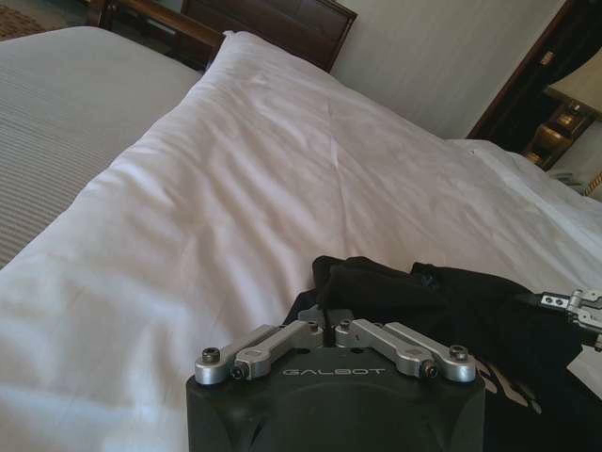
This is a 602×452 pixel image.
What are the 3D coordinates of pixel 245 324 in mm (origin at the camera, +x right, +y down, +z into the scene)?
(-44, 74, 293)

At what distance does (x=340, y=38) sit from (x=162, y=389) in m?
2.922

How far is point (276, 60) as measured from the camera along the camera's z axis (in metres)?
1.208

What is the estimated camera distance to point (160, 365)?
0.770 ft

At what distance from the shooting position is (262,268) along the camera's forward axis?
0.362 m

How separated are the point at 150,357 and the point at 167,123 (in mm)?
408

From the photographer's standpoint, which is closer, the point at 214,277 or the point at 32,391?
the point at 32,391

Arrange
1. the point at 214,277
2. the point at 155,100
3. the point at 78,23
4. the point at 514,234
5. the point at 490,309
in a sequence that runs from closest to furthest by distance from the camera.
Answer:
1. the point at 214,277
2. the point at 490,309
3. the point at 514,234
4. the point at 155,100
5. the point at 78,23

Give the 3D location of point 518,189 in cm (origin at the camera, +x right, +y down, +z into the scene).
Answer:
(77.9, -14.7, 132.4)

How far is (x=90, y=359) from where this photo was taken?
0.222m

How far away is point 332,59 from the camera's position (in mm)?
2787

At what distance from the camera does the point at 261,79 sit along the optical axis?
3.184 feet

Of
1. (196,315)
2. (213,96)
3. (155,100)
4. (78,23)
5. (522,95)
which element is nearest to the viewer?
(196,315)

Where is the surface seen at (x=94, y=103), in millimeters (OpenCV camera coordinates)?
(-472, -290, 838)

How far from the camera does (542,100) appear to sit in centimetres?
314.2

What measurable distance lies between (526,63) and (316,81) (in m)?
2.814

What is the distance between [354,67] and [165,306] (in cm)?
338.1

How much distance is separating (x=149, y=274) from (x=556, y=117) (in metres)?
2.758

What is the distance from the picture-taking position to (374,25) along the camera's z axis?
10.099ft

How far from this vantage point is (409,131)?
1332 mm

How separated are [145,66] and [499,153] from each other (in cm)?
147.1

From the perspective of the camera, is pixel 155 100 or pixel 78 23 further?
pixel 78 23
